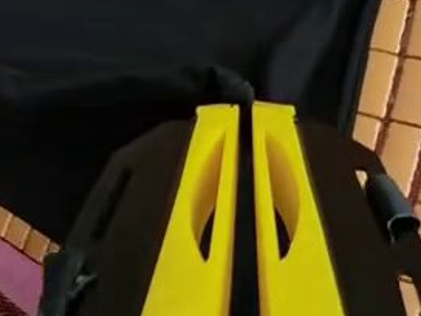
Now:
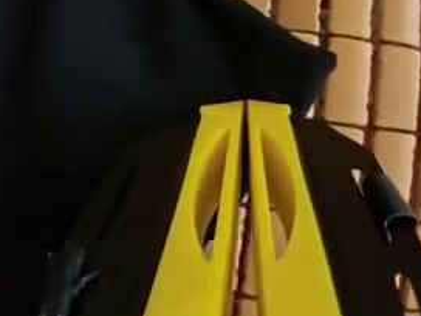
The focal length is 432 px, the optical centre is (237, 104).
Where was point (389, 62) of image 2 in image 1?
[413, 73]
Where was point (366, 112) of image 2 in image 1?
[387, 109]
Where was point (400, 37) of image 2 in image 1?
out of view
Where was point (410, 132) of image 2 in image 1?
out of view
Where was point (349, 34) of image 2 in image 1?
[383, 51]
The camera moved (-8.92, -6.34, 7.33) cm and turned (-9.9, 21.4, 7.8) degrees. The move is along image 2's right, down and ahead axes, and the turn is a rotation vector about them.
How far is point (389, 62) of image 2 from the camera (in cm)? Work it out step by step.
Same point in image 1: (413, 73)
Lens distortion: too large to triangulate
Depth by eye ≈ 25.5 cm
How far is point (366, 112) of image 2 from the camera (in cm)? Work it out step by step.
Same point in image 1: (387, 109)
Lens distortion: too large to triangulate
Depth by eye ≈ 25.1 cm
